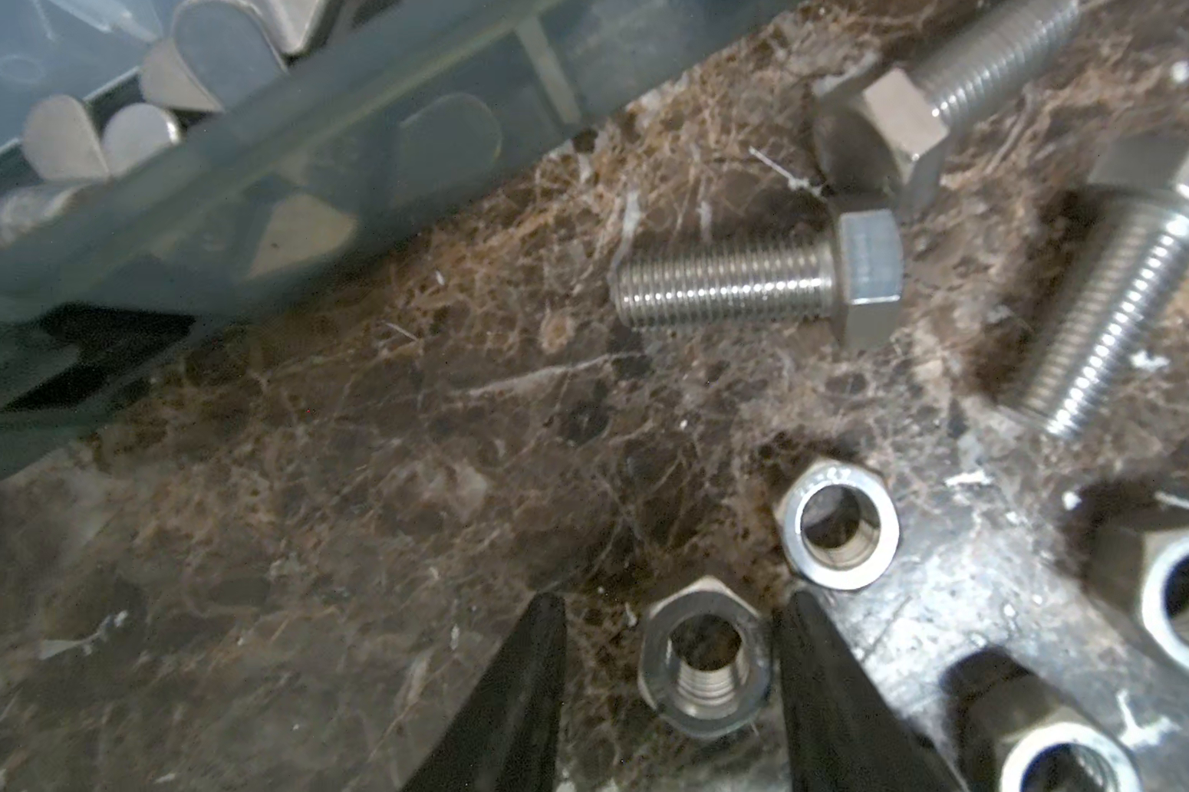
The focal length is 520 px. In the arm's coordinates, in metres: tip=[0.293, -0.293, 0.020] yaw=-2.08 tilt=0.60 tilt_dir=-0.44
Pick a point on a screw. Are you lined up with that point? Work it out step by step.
Screw: at (1187, 193)
Going straight down, the gripper lands at: (672, 622)
Gap right in the image: about 0.084 m
Gap up in the image: about 0.067 m
Image right, in the arm's axes = (cos(yaw), sin(yaw)) = (cos(-2.08), sin(-2.08)) = (-0.487, -0.873)
Image up, in the arm's axes = (-sin(yaw), cos(yaw)) = (0.873, -0.487)
Move = gap right * image right + gap up * image up = 0.084 * (-0.487, -0.873) + 0.067 * (0.873, -0.487) = (0.018, -0.106) m
Goal = tip + move = (0.293, -0.293) + (0.018, -0.106) = (0.311, -0.399) m
Distance to move = sqrt(0.018^2 + (-0.106)^2) = 0.108 m
Lined up (within 0.02 m)? 0.108 >= 0.02, so no
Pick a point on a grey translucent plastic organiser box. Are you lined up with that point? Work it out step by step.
Grey translucent plastic organiser box: at (475, 59)
Going straight down, the gripper lands at: (672, 622)
Gap right in the image: about -0.024 m
Gap up in the image: about 0.080 m
Image right, in the arm's axes = (cos(yaw), sin(yaw)) = (cos(-2.08), sin(-2.08)) = (-0.487, -0.873)
Image up, in the arm's axes = (-sin(yaw), cos(yaw)) = (0.873, -0.487)
Move = gap right * image right + gap up * image up = -0.024 * (-0.487, -0.873) + 0.080 * (0.873, -0.487) = (0.082, -0.018) m
Goal = tip + move = (0.293, -0.293) + (0.082, -0.018) = (0.375, -0.311) m
Distance to move = sqrt(0.082^2 + (-0.018)^2) = 0.084 m
Lined up (within 0.02 m)? 0.084 >= 0.02, so no
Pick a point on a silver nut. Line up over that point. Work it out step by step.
Silver nut: at (1187, 586)
Going straight down, the gripper lands at: (672, 622)
Gap right in the image: about 0.098 m
Gap up in the image: about 0.004 m
Image right, in the arm's axes = (cos(yaw), sin(yaw)) = (cos(-2.08), sin(-2.08)) = (-0.487, -0.873)
Image up, in the arm's axes = (-sin(yaw), cos(yaw)) = (0.873, -0.487)
Move = gap right * image right + gap up * image up = 0.098 * (-0.487, -0.873) + 0.004 * (0.873, -0.487) = (-0.044, -0.088) m
Goal = tip + move = (0.293, -0.293) + (-0.044, -0.088) = (0.249, -0.381) m
Distance to move = sqrt((-0.044)^2 + (-0.088)^2) = 0.098 m
Already lined up (within 0.02 m)? 0.098 >= 0.02, so no
